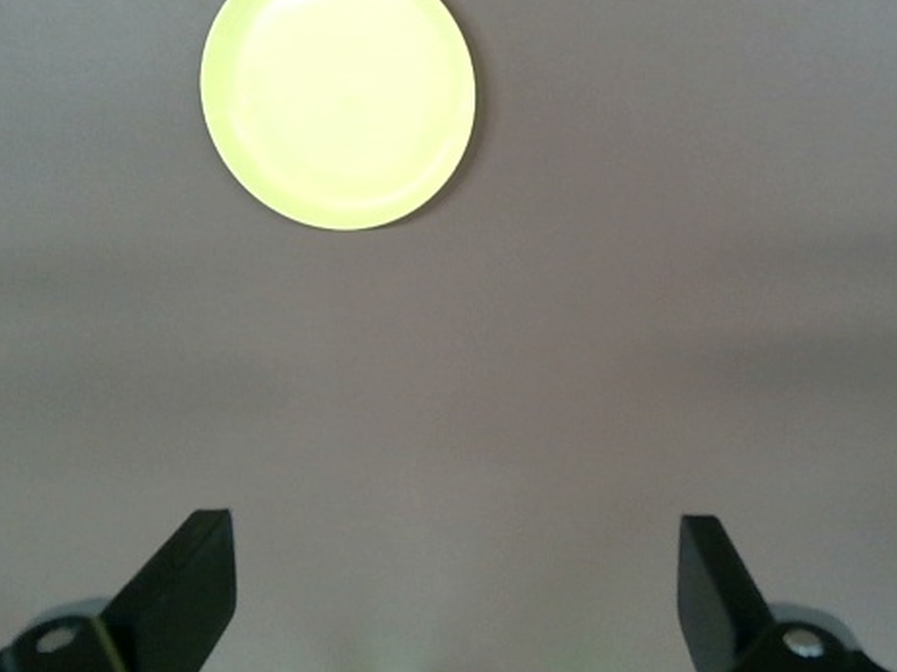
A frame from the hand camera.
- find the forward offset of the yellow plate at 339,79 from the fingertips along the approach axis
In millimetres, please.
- Approx. 374 millimetres.
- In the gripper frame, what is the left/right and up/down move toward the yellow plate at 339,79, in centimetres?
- Shift 10.6 centimetres left and 14.1 centimetres up.
